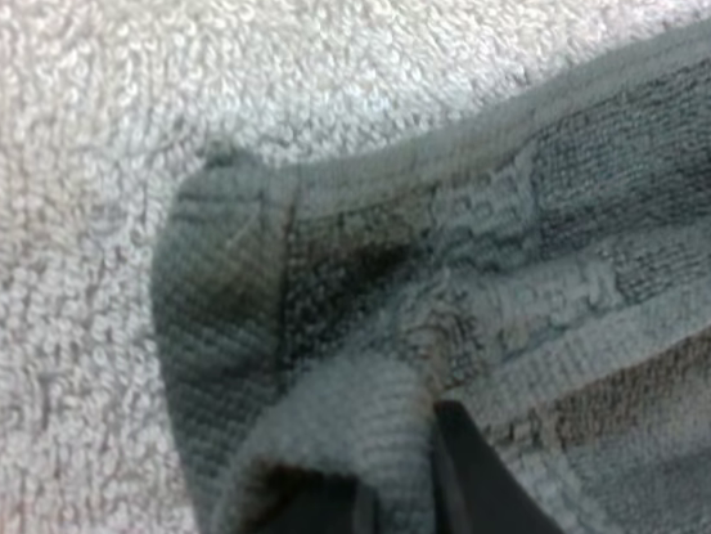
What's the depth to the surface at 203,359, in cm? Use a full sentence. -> In this image, the depth of the surface at 203,359 is roughly 10.1cm.
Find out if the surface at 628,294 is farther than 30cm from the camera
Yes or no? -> no
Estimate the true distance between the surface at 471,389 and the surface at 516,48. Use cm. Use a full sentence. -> Between the surface at 471,389 and the surface at 516,48, the distance is 6.2cm.
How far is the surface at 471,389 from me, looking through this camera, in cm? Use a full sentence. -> In camera coordinates, the surface at 471,389 has a depth of 11.5cm.
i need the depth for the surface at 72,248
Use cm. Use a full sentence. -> The surface at 72,248 sits 10.9cm from the camera.
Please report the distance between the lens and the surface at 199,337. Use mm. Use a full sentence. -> Looking through the camera, the surface at 199,337 is about 101mm away.
